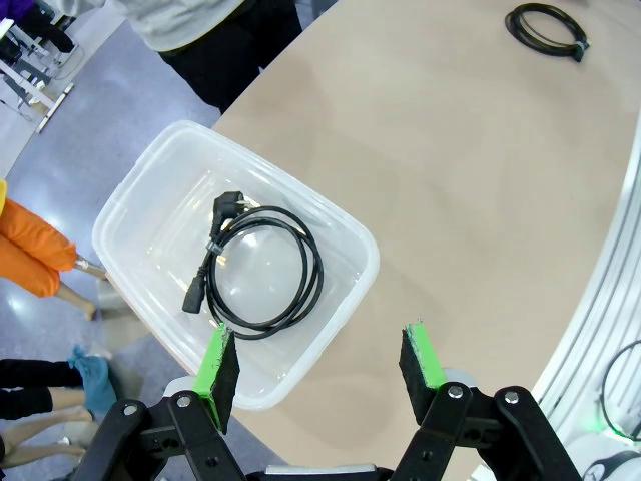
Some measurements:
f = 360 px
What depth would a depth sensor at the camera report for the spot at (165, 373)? 1.418 m
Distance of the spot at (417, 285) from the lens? 0.420 m
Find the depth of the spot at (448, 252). 0.422 m
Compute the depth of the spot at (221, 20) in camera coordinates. 0.688 m
